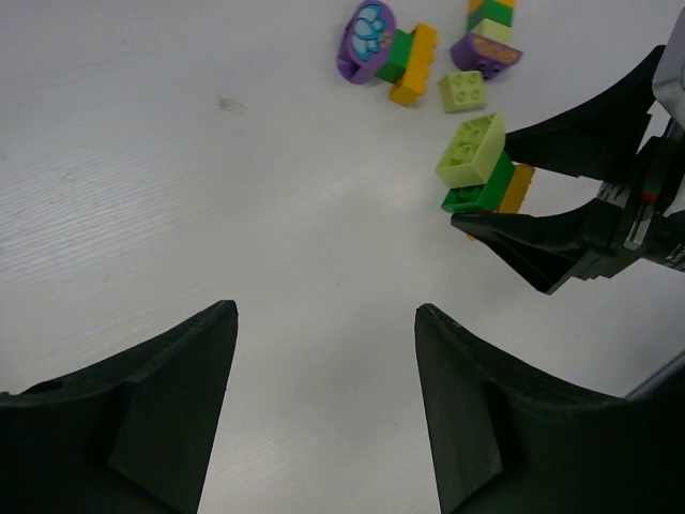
<question>If the robot turned its wrist camera as little as possible so that the small purple studded plastic brick at (474, 53) just slipped out of view, would it turn left or right?</question>
<answer>left</answer>
<question>Would a small rightward step of the gripper, as seen by the wrist camera, shrink its side-to-side gap to the light green brick at (462, 88)?</question>
<answer>yes</answer>
